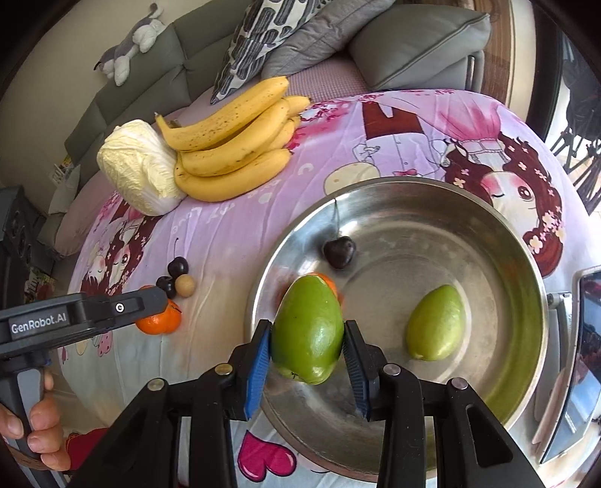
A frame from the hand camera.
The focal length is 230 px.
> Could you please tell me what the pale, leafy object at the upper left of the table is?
A napa cabbage
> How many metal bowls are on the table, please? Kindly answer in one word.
One
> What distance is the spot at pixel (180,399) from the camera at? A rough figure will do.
60 mm.
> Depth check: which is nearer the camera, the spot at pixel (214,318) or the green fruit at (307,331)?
The green fruit at (307,331).
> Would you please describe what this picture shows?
A black gripper holds a green fruit over a large metal bowl on a table with a colourful cartoon-print cloth, with bananas, a cabbage and other small fruits nearby and a sofa behind.
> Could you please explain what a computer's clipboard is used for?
It temporarily holds copied or cut data so that it can be pasted elsewhere.
